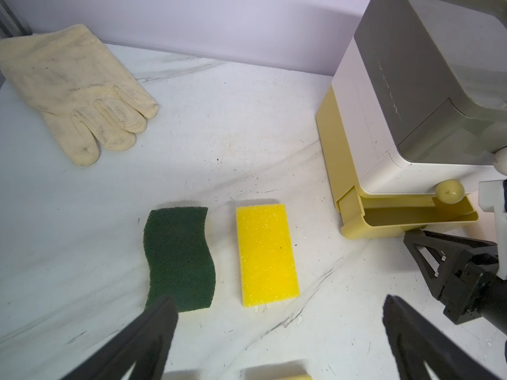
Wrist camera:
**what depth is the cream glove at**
32.1 cm.

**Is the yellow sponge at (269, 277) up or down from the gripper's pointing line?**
Down.

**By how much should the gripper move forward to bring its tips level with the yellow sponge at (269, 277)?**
12.2 cm.

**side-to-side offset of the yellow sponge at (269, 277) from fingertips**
Left by 1.6 cm.

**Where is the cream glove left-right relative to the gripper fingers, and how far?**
Left by 32.1 cm.

